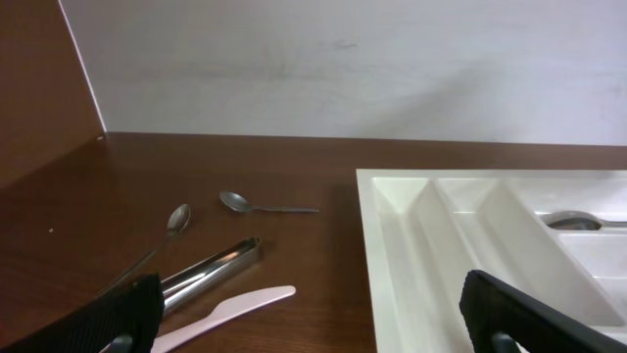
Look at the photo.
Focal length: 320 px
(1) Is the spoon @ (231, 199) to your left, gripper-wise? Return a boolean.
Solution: True
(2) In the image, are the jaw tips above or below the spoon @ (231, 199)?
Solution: Below
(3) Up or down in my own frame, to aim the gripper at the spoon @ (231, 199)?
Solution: down
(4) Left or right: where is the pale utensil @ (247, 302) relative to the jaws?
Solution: left
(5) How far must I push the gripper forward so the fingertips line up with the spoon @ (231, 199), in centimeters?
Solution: 29.4
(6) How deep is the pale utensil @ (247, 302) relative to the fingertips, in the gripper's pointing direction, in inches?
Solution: 5.6
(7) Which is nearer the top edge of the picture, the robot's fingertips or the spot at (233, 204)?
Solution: The spot at (233, 204)
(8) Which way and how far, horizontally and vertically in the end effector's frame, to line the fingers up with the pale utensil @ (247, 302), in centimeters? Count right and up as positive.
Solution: [-6.2, -16.1]
